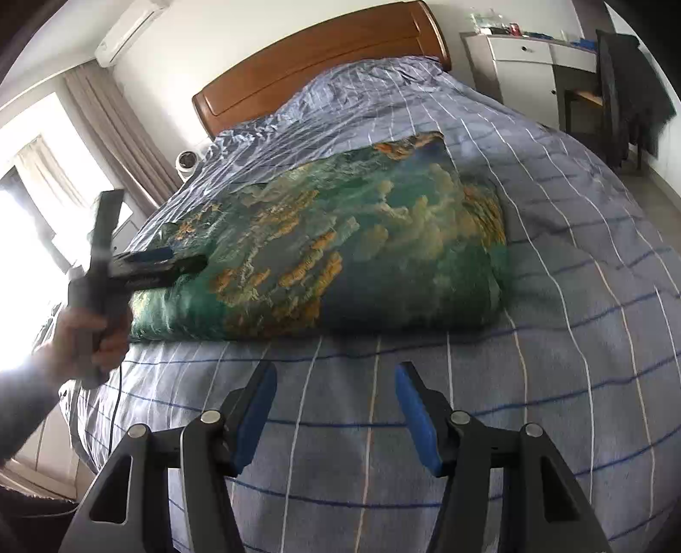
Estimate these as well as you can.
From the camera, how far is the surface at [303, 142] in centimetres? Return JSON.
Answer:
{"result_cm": 71.0}
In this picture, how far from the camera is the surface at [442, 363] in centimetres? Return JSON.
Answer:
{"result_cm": 15.8}
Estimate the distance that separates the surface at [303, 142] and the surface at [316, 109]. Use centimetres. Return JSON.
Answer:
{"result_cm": 56.8}
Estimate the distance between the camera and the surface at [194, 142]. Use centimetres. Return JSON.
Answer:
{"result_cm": 188.5}
